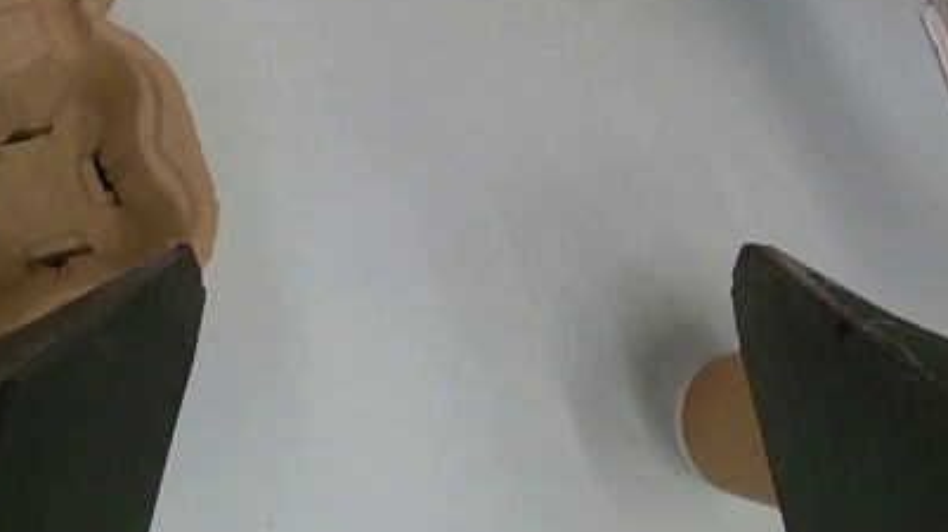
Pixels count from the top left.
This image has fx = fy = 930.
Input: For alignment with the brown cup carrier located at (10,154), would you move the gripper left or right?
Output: left
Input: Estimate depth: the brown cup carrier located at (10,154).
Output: 0.318 m
